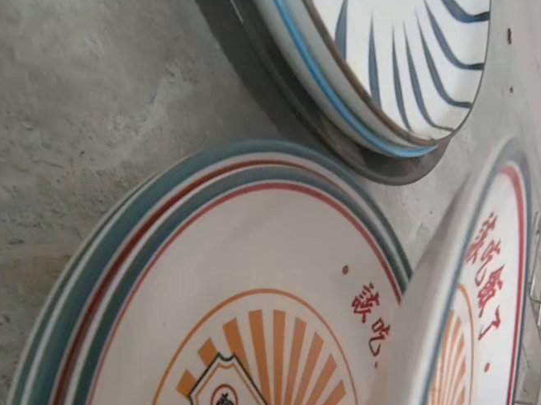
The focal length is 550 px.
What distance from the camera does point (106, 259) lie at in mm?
124

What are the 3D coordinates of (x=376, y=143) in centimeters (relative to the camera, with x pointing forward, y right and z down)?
(22.4, 4.1, -1.9)

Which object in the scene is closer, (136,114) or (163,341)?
(163,341)

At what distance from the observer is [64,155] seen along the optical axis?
15.6 centimetres

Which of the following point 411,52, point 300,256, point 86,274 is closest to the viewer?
point 86,274

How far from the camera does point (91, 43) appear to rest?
0.557ft

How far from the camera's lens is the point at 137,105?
178 millimetres

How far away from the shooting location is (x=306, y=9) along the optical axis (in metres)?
0.184

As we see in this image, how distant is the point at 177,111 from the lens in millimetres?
191

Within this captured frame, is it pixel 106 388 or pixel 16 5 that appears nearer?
pixel 106 388

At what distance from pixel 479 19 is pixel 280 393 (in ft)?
0.750

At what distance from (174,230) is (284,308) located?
59mm

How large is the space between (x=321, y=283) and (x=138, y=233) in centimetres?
8.9

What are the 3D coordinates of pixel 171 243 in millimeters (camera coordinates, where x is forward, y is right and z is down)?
(143, -25, 11)

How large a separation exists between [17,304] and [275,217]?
0.258 ft

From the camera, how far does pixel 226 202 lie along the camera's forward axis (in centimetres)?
16.1

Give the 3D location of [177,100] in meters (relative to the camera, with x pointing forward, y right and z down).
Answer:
(0.191, -0.029, -0.028)

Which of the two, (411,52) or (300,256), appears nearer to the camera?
(300,256)

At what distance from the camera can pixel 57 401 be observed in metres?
0.109

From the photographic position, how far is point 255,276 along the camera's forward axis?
0.177 m

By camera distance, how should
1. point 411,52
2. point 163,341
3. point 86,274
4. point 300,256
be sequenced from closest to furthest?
point 86,274, point 163,341, point 300,256, point 411,52

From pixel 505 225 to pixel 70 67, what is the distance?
0.126 meters

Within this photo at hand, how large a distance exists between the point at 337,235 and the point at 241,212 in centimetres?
4.9
